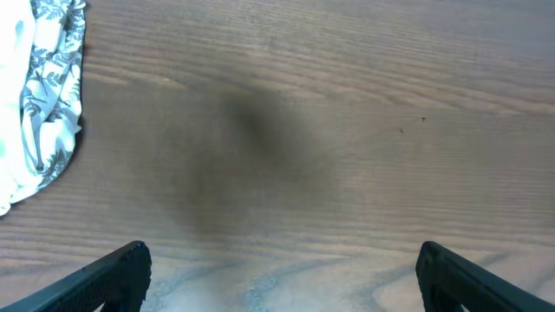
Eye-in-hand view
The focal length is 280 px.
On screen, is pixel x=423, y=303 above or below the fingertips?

Pixel x=423, y=303 appears below the fingertips in the photo.

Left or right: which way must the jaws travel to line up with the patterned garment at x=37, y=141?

Confirmed: left.

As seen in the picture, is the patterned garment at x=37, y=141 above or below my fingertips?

The patterned garment at x=37, y=141 appears above the fingertips in the picture.

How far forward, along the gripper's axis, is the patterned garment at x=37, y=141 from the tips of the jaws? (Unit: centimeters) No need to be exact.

Something like 14cm.

